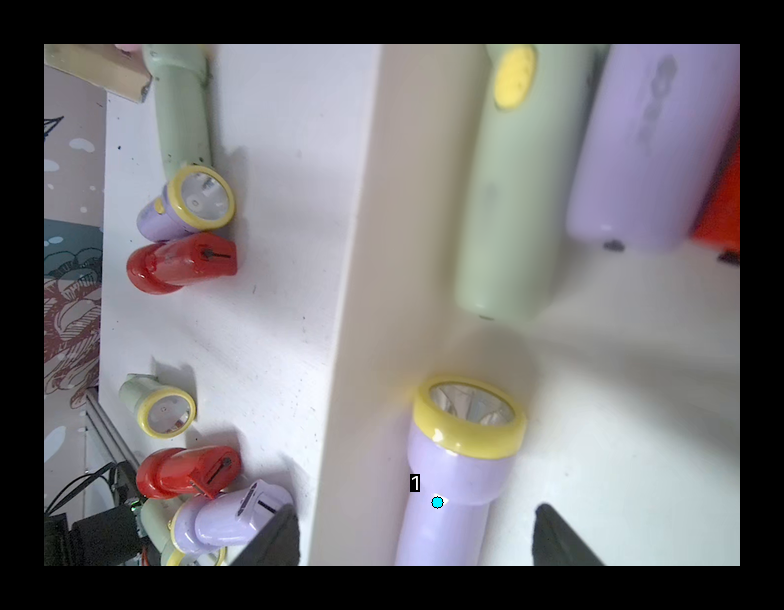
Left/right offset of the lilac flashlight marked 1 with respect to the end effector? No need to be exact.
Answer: right 8 mm
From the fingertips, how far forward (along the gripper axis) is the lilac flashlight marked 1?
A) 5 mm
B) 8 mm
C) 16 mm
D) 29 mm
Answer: D) 29 mm
